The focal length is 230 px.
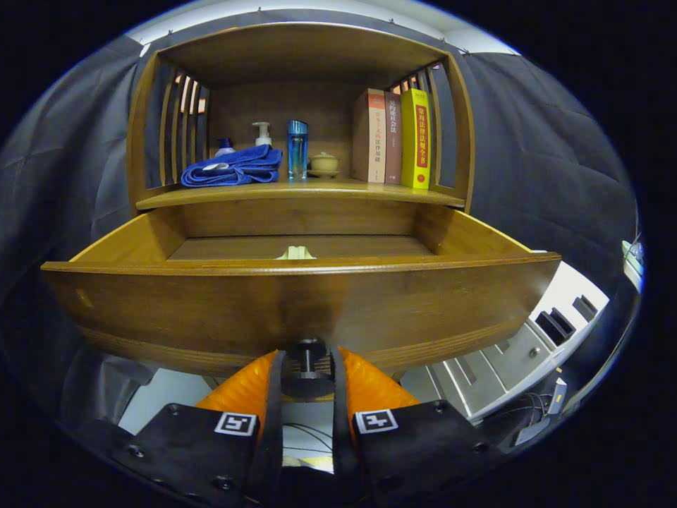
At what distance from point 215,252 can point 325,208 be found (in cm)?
22.7

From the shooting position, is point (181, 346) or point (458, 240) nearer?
point (181, 346)

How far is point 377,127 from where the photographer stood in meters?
0.451

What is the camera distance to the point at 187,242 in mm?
408

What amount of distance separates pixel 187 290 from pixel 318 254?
277mm

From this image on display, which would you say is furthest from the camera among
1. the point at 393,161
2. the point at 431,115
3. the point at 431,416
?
the point at 393,161

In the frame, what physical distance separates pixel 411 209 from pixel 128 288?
1.589ft

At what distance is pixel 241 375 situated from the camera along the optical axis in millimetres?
100

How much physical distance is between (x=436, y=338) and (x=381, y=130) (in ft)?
1.626

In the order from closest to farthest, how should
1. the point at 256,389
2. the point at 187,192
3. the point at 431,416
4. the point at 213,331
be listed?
1. the point at 431,416
2. the point at 256,389
3. the point at 213,331
4. the point at 187,192

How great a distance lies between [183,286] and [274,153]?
441mm

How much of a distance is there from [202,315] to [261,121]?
656mm

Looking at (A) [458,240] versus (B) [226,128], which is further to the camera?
(B) [226,128]

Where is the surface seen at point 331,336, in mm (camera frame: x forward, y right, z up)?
(148, -3, -64)

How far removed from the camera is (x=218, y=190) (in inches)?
12.38

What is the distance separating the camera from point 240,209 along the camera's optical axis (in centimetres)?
41.0

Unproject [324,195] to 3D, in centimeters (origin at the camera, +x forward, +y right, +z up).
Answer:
(31.5, -1.7, 9.5)

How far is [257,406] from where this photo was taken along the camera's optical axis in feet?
0.245

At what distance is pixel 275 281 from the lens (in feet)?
0.405

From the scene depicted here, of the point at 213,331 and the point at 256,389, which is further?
the point at 213,331

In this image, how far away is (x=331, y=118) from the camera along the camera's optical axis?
1.874ft

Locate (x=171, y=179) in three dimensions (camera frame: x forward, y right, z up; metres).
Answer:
(0.374, -0.347, 0.191)

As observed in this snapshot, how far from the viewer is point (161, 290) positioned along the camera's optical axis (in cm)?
11.2
